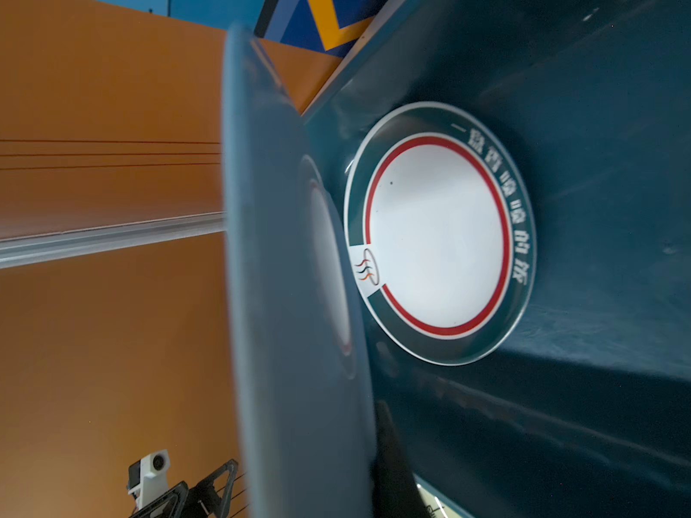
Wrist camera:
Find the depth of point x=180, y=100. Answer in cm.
Around 32 cm

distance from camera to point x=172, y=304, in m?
Around 0.73 m

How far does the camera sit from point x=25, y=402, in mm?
Around 597 mm

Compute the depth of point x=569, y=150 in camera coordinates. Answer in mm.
Around 143 mm

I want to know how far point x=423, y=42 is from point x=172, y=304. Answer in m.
Around 0.78 m

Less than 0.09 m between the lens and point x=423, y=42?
No

